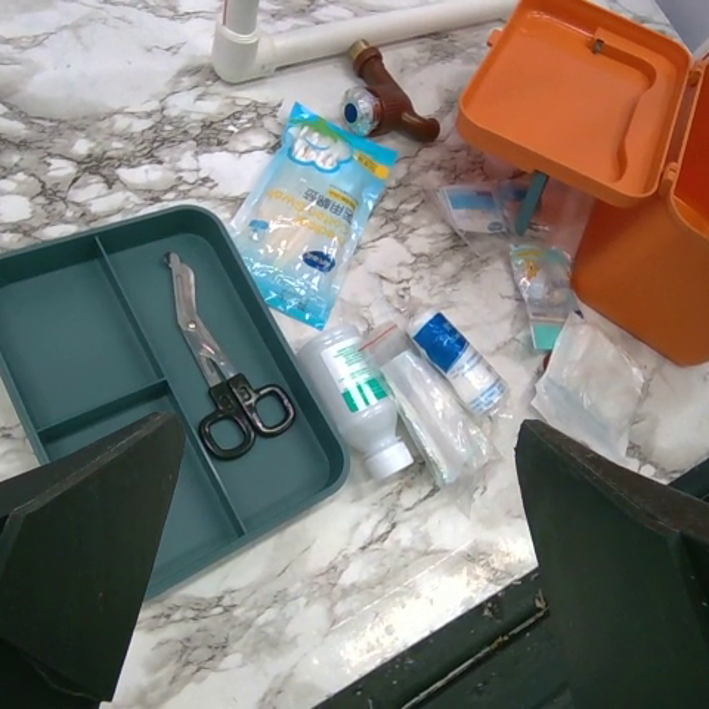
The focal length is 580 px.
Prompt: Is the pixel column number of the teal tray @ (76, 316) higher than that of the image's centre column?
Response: no

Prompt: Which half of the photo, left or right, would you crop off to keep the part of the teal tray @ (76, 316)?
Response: right

